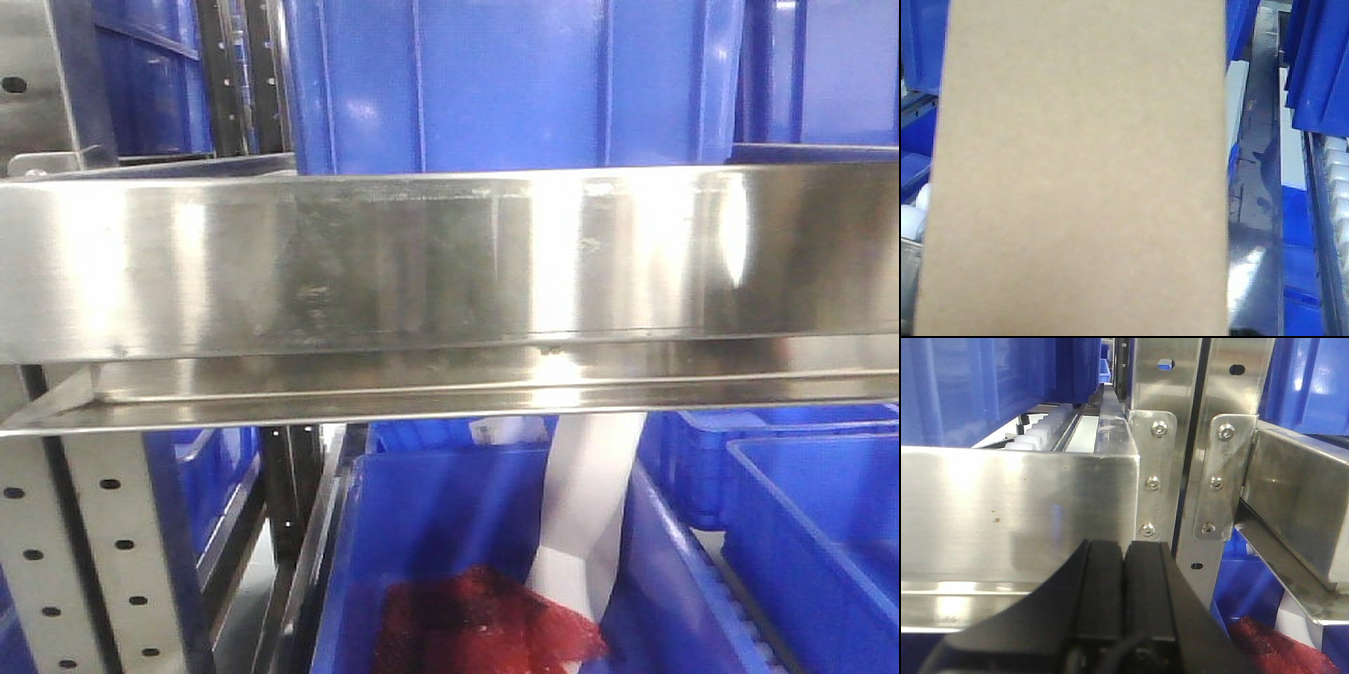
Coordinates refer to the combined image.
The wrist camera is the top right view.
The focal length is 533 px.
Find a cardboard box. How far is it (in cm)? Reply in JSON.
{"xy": [1070, 228], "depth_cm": 8.6}
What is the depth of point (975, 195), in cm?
8.8
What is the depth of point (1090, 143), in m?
0.088
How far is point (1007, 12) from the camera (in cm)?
9.8
